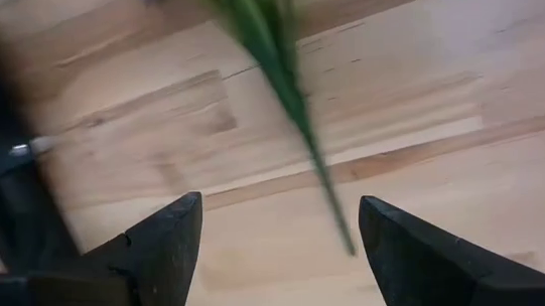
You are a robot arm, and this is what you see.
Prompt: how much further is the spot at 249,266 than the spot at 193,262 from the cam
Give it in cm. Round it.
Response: approx. 17 cm

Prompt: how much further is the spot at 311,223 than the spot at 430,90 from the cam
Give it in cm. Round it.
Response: approx. 4 cm

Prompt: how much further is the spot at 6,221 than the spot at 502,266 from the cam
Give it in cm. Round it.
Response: approx. 20 cm

